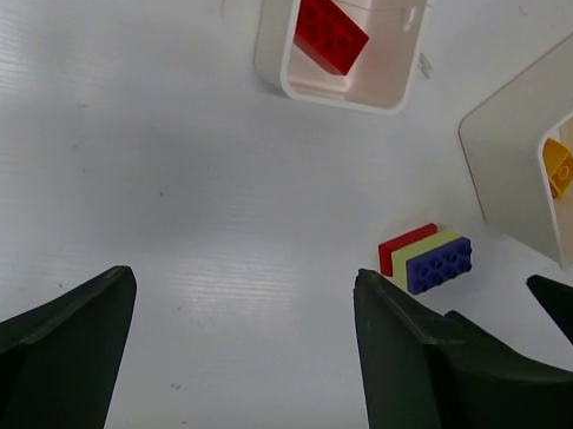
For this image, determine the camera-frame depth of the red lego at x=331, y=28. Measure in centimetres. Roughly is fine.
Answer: Approximately 32 centimetres.
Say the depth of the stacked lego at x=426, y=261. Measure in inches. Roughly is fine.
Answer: Approximately 16 inches.
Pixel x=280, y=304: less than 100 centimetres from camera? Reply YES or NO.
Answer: YES.
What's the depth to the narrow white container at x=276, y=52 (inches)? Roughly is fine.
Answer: Approximately 11 inches.
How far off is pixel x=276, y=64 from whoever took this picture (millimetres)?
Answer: Approximately 285 millimetres.
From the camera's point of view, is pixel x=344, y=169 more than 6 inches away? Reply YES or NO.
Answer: YES.
